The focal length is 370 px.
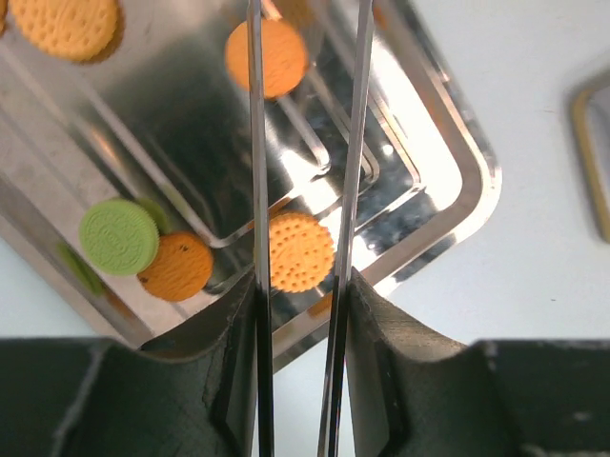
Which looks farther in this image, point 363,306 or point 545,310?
point 545,310

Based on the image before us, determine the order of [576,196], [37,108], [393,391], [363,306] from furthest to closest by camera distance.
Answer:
1. [576,196]
2. [37,108]
3. [363,306]
4. [393,391]

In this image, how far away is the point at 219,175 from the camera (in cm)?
22.0

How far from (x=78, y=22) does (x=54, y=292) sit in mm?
151

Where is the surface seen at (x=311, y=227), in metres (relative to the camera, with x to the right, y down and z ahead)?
(0.002, -0.003, 0.222)

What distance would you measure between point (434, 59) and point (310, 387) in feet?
0.75

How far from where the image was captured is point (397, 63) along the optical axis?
0.716 feet

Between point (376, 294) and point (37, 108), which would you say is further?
point (37, 108)

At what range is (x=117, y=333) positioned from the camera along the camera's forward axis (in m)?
0.22

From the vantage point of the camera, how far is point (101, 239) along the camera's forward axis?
20.8cm

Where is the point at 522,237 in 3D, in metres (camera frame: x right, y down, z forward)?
(0.148, 0.004, 0.255)

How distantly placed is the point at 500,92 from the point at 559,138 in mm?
52

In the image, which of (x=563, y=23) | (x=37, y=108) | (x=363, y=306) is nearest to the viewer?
(x=363, y=306)

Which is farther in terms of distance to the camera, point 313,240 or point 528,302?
point 528,302

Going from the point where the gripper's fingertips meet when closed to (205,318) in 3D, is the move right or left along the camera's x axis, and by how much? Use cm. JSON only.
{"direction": "left", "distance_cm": 2.4}

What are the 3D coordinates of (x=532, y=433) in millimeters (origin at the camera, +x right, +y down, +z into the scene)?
(18, 17, 30)

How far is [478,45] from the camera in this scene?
0.732ft

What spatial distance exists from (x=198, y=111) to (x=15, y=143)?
100mm

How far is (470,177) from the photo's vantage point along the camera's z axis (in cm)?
23.6

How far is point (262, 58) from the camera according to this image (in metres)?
0.20

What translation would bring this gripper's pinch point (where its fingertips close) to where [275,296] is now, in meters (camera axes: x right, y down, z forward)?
(-0.019, 0.025, 0.092)

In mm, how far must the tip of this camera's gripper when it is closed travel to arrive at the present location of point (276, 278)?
79

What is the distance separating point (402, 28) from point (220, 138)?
121 millimetres

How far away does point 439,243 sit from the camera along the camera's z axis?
24.0 centimetres

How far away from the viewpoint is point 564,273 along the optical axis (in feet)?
0.87

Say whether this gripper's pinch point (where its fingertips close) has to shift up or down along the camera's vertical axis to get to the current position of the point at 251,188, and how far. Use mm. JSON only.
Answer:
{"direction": "up", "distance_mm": 43}
